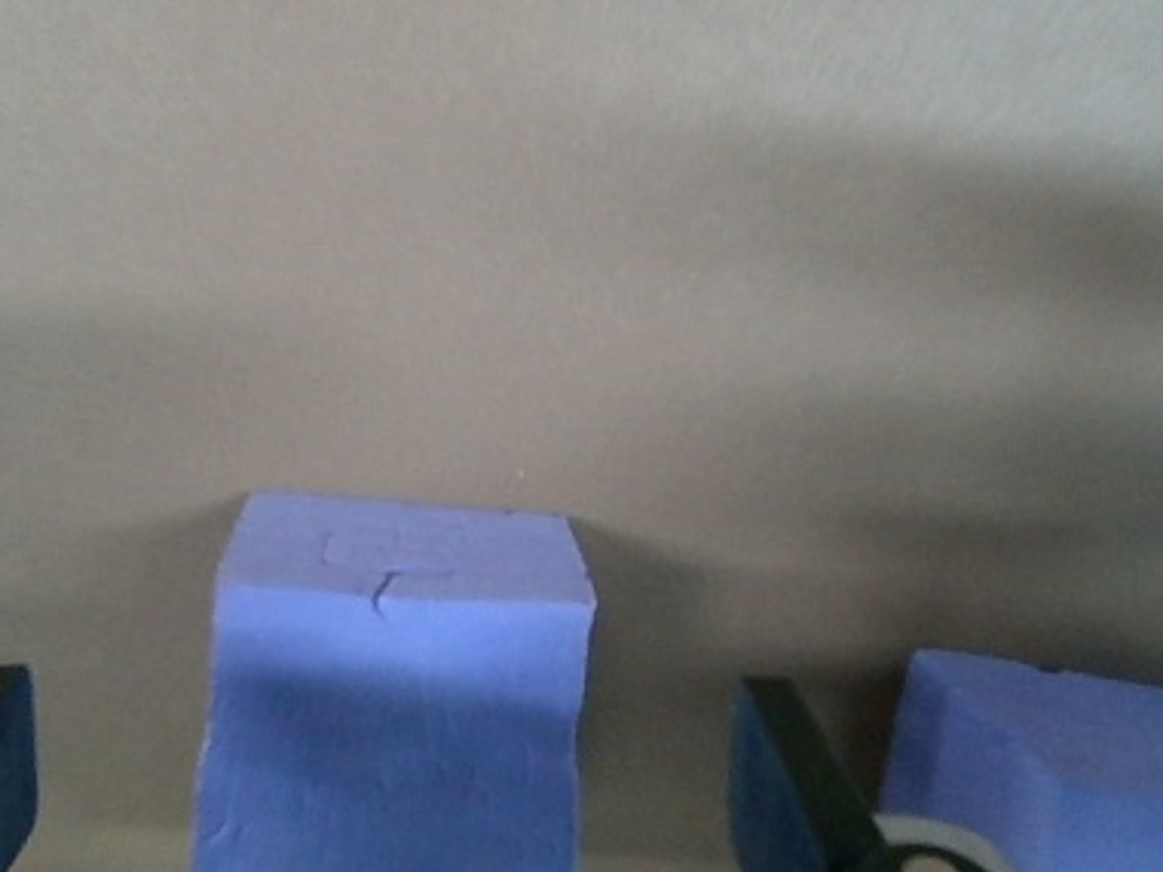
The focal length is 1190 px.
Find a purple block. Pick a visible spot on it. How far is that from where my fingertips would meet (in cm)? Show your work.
Where the fingertips would meet: at (385, 733), depth ≈ 16.4 cm
Purple block: at (399, 647), depth ≈ 17.2 cm
Forward = object depth - fingertip depth = 17.2 - 16.4 = 0.8 cm
Right of the fingertips ≈ 0.2 cm
Down from the fingertips ≈ -1.0 cm
Straight-line distance = sqrt(forward^2 + right^2 + down^2) = sqrt(0.8^2 + 0.2^2 + (-1.0)^2) = 1.3 cm
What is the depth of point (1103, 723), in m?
0.211
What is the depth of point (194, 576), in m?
0.235
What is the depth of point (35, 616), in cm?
23.5
